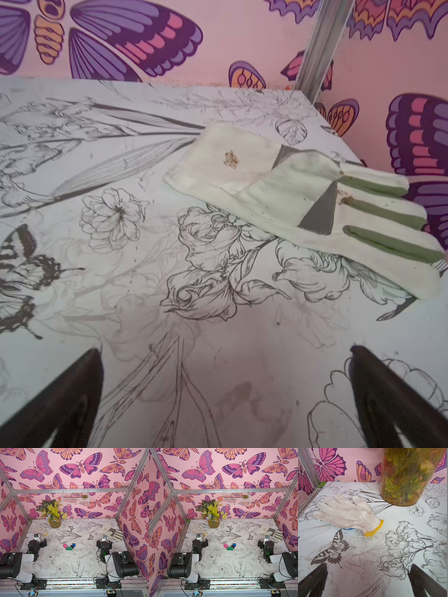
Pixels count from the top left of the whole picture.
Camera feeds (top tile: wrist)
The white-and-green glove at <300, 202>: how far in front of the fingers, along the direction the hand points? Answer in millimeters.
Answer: 137 mm or so.
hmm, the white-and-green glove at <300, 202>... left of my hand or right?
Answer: Right, as far as I can tell.
